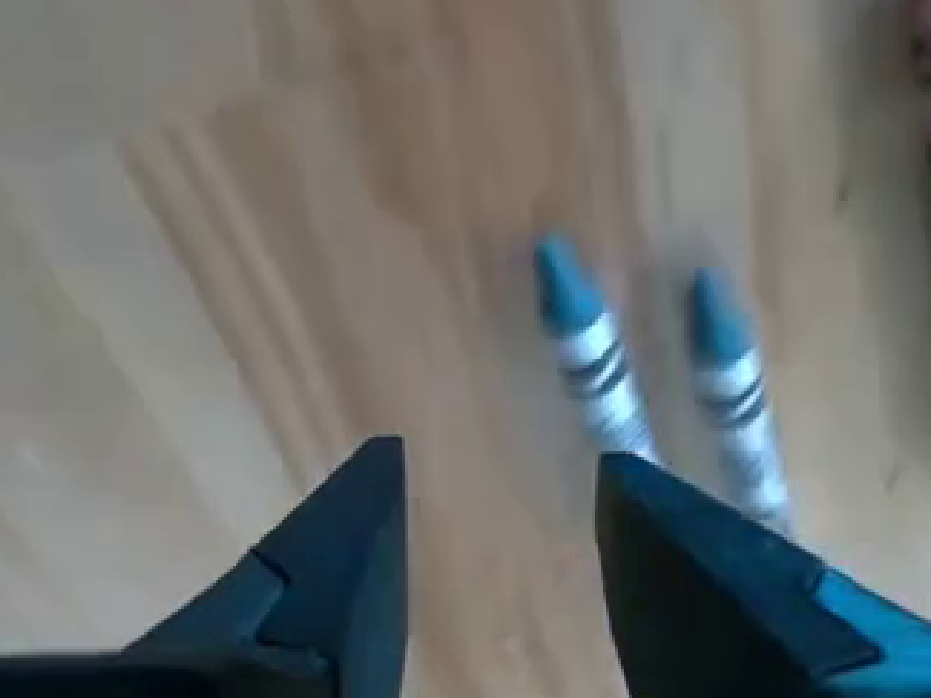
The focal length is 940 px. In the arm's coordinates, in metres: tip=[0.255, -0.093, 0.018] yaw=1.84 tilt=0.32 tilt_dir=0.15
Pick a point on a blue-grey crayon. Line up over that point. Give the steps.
Blue-grey crayon: pixel (587, 343)
Where the gripper would land: (519, 335)
Offset right in the picture ≈ 0.009 m
Offset up in the picture ≈ 0.001 m
Picture right, in the arm's axes = (cos(yaw), sin(yaw)) = (cos(1.84), sin(1.84)) = (-0.266, 0.964)
Picture up, in the arm's axes = (-sin(yaw), cos(yaw)) = (-0.964, -0.266)
Move = offset right × picture right + offset up × picture up = 0.009 × (-0.266, 0.964) + 0.001 × (-0.964, -0.266) = (-0.003, 0.008) m
Goal = tip + move = (0.255, -0.093) + (-0.003, 0.008) = (0.252, -0.085) m
Distance to move = √((-0.003)² + 0.008²) = 0.009 m
Lined up before moving (within 0.02 m)? 0.009 < 0.02, so yes
